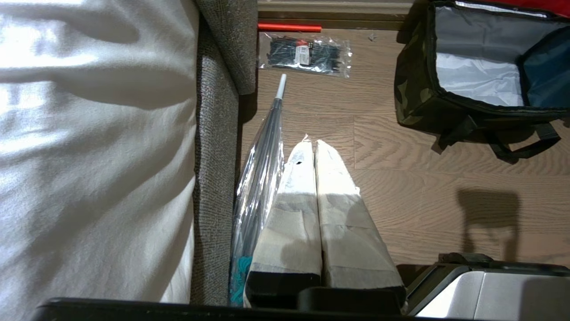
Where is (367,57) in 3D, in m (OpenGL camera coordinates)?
(0.214, 0.275, -0.729)

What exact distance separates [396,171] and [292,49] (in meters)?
0.39

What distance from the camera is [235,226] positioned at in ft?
1.94

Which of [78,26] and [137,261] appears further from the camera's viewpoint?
[137,261]

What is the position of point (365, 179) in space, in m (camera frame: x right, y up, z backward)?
(0.189, -0.031, -0.663)

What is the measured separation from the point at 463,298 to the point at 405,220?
27.5cm

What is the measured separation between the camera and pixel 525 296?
14.57 inches

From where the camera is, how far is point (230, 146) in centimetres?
50.9

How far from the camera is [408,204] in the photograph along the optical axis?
64.8cm

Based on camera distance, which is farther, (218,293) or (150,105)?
(218,293)

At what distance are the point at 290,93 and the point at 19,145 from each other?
0.62m

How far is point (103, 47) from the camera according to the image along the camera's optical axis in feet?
0.58

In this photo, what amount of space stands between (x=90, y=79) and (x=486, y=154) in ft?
2.53

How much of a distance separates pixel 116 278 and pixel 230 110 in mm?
359

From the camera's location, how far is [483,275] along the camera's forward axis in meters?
0.38

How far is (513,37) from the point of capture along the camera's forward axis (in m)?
0.62

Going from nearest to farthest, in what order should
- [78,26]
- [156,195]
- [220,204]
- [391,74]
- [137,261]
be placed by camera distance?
1. [78,26]
2. [137,261]
3. [156,195]
4. [220,204]
5. [391,74]

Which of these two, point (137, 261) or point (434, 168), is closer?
point (137, 261)

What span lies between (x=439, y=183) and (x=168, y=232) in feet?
1.99

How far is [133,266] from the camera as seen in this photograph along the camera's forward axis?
0.687 ft

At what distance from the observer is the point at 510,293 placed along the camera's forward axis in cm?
37.1

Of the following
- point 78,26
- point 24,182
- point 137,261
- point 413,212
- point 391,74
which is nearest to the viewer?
point 24,182

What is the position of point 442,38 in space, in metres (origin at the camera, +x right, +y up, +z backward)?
(0.366, 0.293, -0.656)
